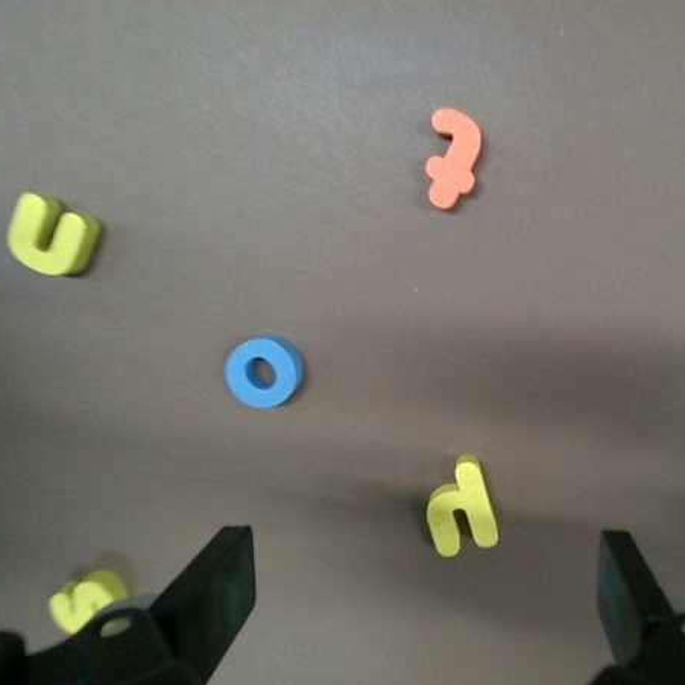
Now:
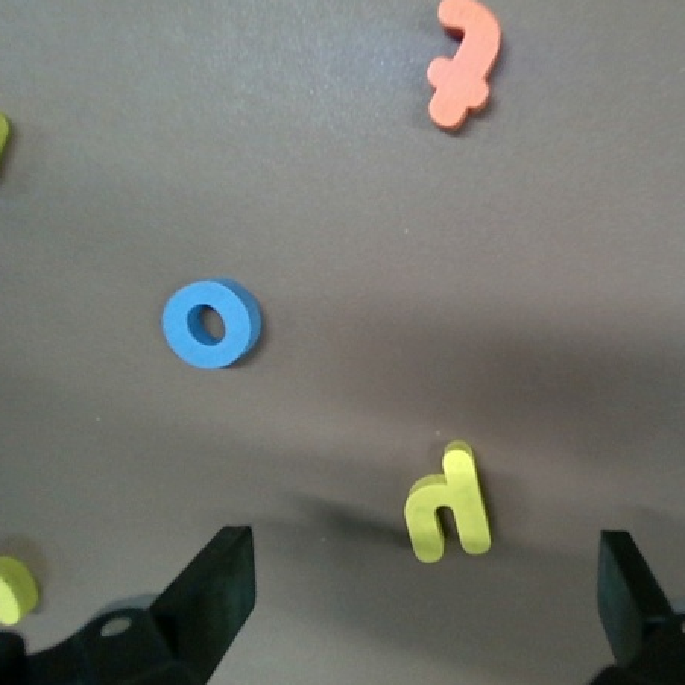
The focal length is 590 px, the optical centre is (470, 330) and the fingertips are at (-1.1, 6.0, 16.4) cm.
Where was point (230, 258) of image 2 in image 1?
[275, 319]
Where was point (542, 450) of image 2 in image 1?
[537, 455]
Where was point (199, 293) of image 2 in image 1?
[254, 349]
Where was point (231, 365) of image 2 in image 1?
[281, 404]
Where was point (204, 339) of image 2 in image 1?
[259, 385]
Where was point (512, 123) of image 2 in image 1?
[495, 201]
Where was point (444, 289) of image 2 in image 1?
[449, 332]
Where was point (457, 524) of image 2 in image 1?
[470, 523]
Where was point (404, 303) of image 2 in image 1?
[417, 345]
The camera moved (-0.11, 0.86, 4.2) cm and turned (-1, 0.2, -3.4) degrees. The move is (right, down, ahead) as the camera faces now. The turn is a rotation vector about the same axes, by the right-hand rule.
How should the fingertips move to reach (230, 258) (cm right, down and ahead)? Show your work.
Same point in image 1: (275, 319)
Lens distortion: small
Corrected for the turn = (275, 319) rotated by (1, -0.2, 3.4) degrees = (274, 297)
Disparity in x = 274 - 230 = 44 px
Pixels from centre = 274 - 470 = -196 px
Depth = (focal length · move right - pixels from centre · move ahead) / disparity = (590 · (-0.11) - (-196) · 4.2) / 44 = (-64.9 - (-823.2)) / 44 = 758.3 / 44 = 17.2 cm
Right of the camera = (x - centre x) · depth / focal length = (230 - 470) · 17.2 / 590 = -7.0 cm
Down from the camera = (y - centre y) · depth / focal length = (258 - 330) · 17.2 / 590 = -2.1 cm
From the fingertips = (right, down, depth) - fingertips = (-7.0, -2.1, 17.2) - (-1.1, 6.0, 16.4) = (-5.9, -8.1, 0.8) cm
If I closed now, would that point be between the fingertips? no
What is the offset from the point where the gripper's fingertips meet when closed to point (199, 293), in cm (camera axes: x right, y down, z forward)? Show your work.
Same point in image 1: (254, 349)
Lens distortion: small
Corrected for the turn = (254, 349) rotated by (1, -0.2, 3.4) degrees = (251, 326)
Disparity in x = 251 - 199 = 52 px
Pixels from centre = 251 - 470 = -219 px
Depth = (focal length · move right - pixels from centre · move ahead) / disparity = (590 · (-0.11) - (-219) · 4.2) / 52 = (-64.9 - (-919.8)) / 52 = 854.9 / 52 = 16.4 cm
Right of the camera = (x - centre x) · depth / focal length = (199 - 470) · 16.4 / 590 = -7.5 cm
Down from the camera = (y - centre y) · depth / focal length = (293 - 330) · 16.4 / 590 = -1.0 cm
From the fingertips = (right, down, depth) - fingertips = (-7.5, -1.0, 16.4) - (-1.1, 6.0, 16.4) = (-6.4, -7.0, 0.0) cm
If I closed now, would that point be between the fingertips? no
